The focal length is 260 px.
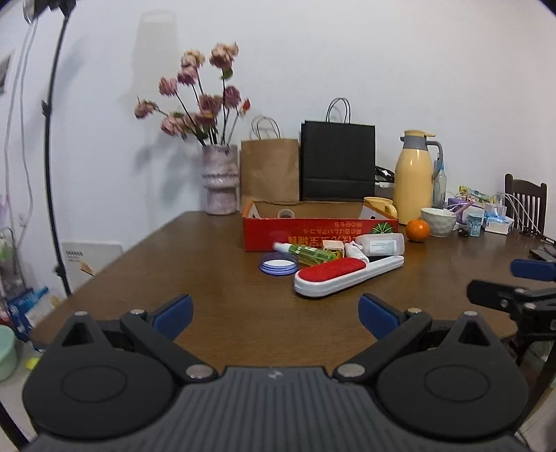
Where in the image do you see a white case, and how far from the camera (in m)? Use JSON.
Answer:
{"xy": [381, 243], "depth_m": 0.455}

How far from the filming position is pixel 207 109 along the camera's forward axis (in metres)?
0.694

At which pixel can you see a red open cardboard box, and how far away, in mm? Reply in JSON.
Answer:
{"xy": [312, 231], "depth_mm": 517}

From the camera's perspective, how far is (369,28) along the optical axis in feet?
2.587

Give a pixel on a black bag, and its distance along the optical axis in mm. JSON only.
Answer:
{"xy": [337, 161], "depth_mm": 838}

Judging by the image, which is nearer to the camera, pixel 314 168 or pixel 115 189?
pixel 314 168

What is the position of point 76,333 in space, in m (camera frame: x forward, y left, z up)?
(0.069, 0.074, -0.037)

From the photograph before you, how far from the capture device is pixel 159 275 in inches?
16.15

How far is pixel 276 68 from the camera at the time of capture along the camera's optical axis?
84.9cm

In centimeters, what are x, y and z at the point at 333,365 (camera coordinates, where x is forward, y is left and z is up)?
(22.4, -5.4, -12.9)

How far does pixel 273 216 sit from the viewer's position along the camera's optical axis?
73.7 centimetres

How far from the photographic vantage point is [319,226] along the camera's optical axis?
51.4 cm

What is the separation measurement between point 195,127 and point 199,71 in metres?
0.286

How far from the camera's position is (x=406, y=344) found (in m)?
0.071

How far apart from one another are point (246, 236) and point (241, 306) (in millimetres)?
207

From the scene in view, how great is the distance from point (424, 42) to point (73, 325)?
4.483 ft

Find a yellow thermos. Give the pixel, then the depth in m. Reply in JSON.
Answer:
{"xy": [413, 180], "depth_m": 0.730}

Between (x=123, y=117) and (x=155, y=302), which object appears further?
(x=123, y=117)

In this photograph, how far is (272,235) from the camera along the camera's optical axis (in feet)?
1.697

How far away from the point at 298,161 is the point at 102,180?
853 millimetres

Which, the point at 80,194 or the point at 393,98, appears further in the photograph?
the point at 80,194

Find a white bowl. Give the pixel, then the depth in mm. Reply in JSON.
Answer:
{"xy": [438, 220], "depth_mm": 618}

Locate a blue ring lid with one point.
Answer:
(278,266)
